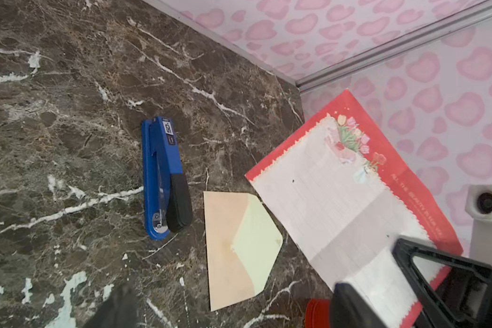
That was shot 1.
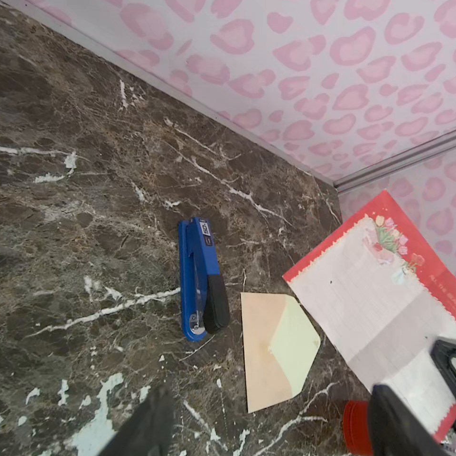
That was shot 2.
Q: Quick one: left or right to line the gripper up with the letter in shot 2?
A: Right
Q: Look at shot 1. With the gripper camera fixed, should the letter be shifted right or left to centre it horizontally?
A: Left
